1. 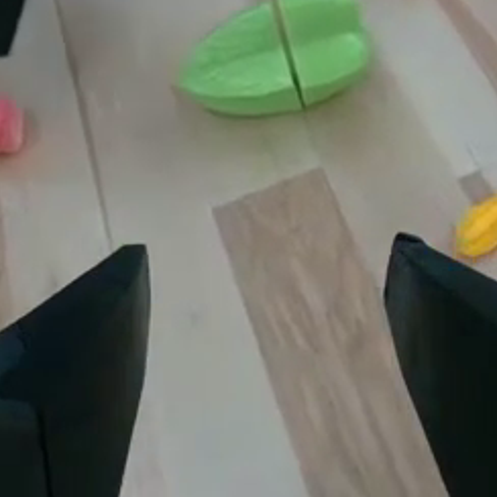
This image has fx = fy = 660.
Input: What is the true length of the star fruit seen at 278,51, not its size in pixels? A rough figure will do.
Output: About 72 mm
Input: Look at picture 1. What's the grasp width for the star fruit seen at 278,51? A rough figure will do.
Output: About 44 mm
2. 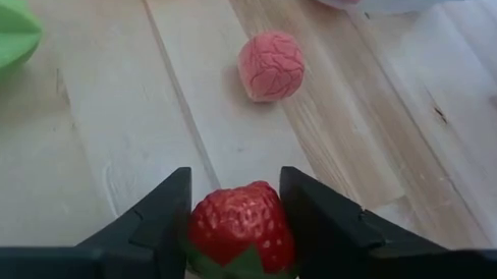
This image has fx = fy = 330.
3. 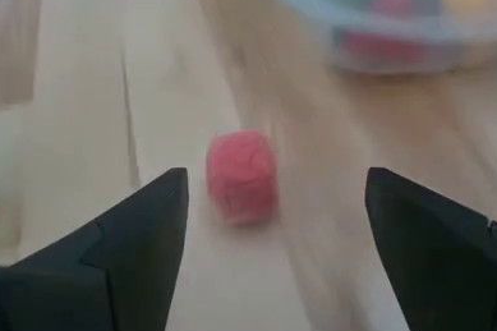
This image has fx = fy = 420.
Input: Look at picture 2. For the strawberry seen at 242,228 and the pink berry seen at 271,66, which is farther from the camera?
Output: The pink berry
